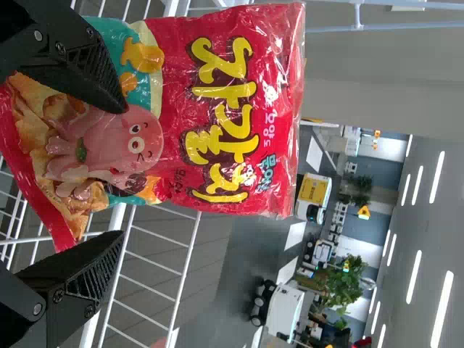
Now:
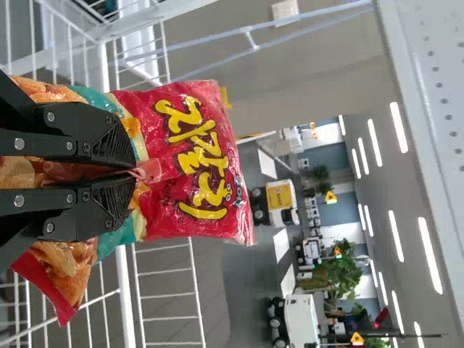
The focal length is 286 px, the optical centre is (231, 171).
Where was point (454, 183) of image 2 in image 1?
out of view
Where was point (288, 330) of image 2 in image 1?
[269, 313]
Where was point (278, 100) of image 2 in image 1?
[356, 93]
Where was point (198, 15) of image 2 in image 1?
out of view
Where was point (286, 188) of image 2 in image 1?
[323, 185]
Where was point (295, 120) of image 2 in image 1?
[364, 122]
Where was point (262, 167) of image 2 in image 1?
[308, 156]
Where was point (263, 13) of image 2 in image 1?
out of view
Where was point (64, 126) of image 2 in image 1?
moved
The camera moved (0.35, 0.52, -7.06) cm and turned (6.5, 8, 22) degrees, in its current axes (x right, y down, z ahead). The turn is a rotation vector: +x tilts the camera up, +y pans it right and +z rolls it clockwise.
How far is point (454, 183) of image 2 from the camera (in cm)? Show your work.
Match in image 1: out of view, so can't triangulate
Depth ≈ 25.3 cm
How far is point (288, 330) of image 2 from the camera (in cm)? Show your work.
Match in image 1: (269, 313)
Lens distortion: small
With the camera's turn undone = (269, 313) rotated by (-6.5, -8, -22) degrees = (289, 333)
Shift in y = 333 - 330 = 3 px, too small to triangulate
Depth ≈ 414.0 cm
